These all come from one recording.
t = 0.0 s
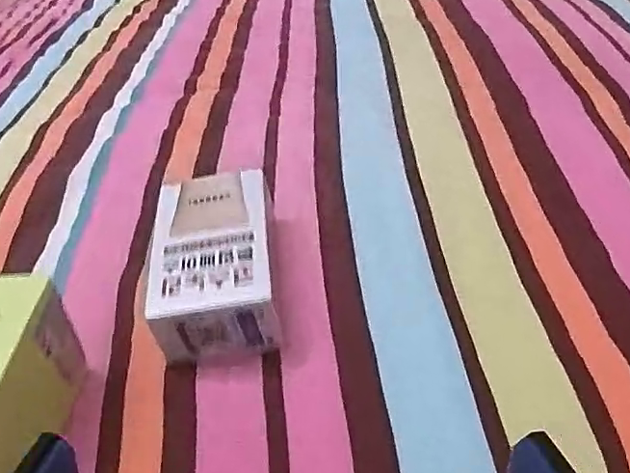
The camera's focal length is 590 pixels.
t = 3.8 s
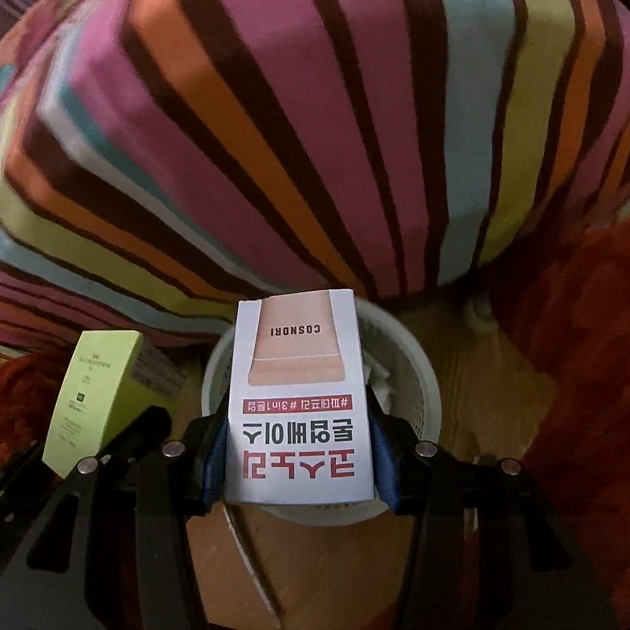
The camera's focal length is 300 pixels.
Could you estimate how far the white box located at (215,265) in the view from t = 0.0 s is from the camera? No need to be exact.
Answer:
22 centimetres.
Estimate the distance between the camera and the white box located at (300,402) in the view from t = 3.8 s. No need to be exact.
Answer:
9 centimetres.
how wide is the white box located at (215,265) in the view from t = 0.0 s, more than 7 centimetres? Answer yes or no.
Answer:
No.
